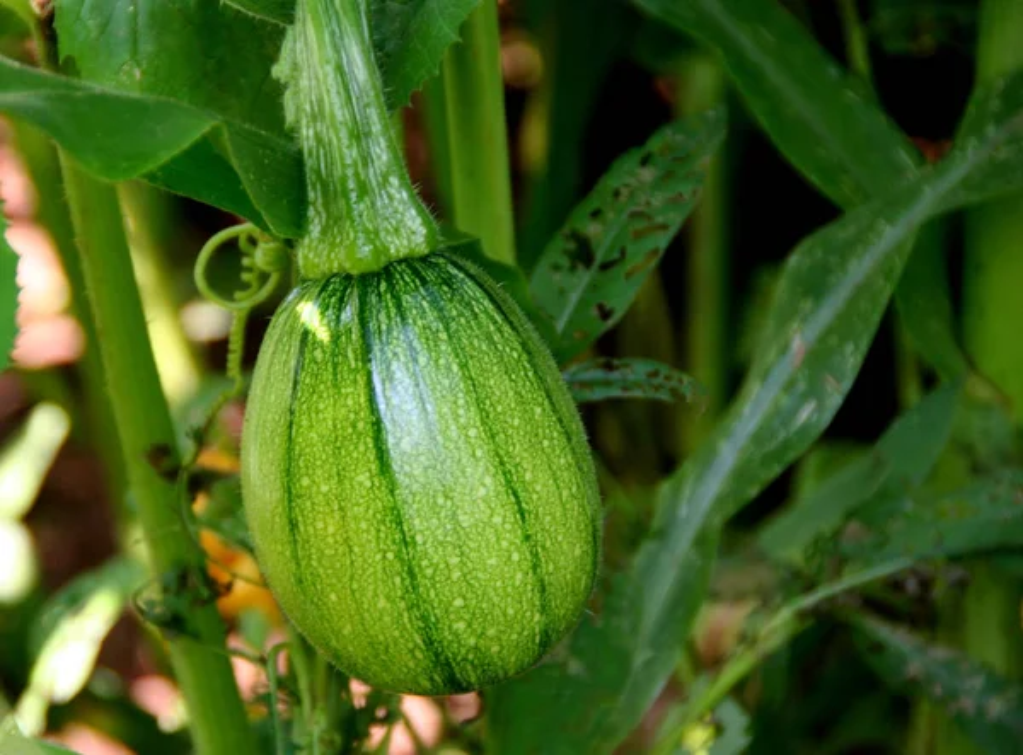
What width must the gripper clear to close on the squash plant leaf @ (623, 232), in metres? 0.031
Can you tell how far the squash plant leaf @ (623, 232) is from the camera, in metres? 0.644
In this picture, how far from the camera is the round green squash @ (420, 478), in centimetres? 51.6
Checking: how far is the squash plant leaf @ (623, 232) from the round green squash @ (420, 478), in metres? 0.158
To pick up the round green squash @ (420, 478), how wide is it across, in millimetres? 88
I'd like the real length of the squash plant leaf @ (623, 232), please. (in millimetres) 93
